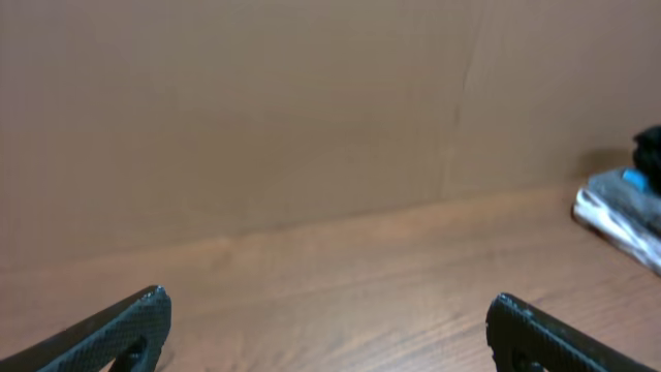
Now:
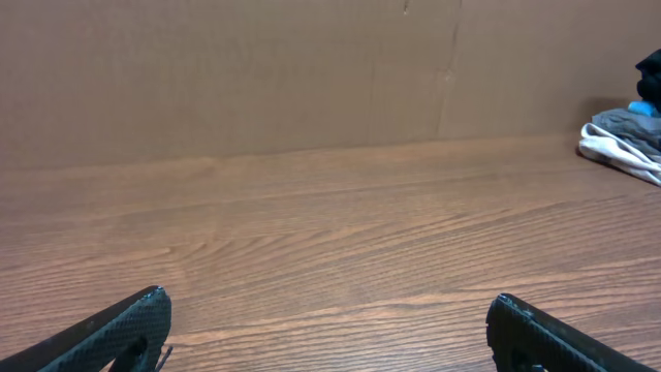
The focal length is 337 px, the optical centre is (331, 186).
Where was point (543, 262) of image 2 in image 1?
out of view
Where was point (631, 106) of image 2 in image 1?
[625, 176]
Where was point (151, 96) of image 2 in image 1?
[167, 195]
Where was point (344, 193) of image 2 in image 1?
[353, 287]
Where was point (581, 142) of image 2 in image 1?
[576, 207]
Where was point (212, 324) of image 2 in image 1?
out of view
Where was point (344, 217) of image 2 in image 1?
[354, 321]
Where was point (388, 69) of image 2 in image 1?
[392, 150]
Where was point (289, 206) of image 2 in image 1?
[304, 307]
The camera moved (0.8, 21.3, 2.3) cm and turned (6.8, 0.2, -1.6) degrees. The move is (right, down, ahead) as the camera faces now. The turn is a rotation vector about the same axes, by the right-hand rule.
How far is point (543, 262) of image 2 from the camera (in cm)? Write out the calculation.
In image 1: out of view, so can't triangulate
Estimated depth ~ 36.4 cm
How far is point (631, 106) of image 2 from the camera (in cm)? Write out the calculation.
In image 1: (625, 176)
Lens distortion: small
Corrected for the turn = (625, 176) rotated by (-6.8, -0.2, 1.6) degrees = (624, 224)
Parallax in y = 224 - 106 = 118 px
Pixels from centre = 224 - 186 = 38 px
Depth = (focal length * move down - pixels from centre * move ahead) / parallax = (337 * 21.3 - 38 * 2.3) / 118 = (7178.1 - 87.4) / 118 = 7090.7 / 118 = 60.1 cm
